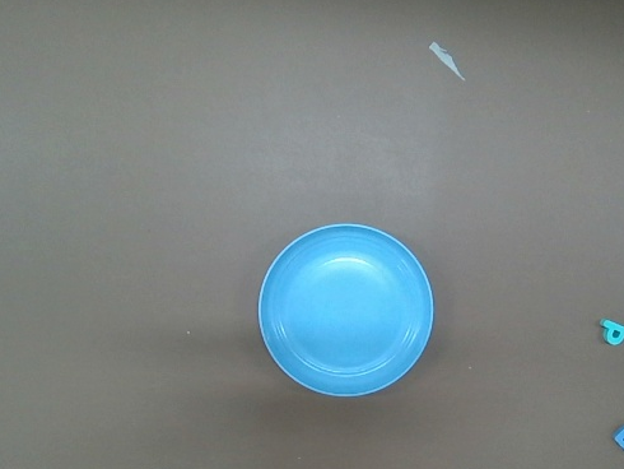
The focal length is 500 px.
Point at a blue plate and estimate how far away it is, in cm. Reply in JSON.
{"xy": [347, 296], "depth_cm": 57.7}
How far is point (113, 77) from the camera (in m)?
0.544
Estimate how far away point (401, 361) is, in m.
0.577
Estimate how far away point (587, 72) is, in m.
0.559
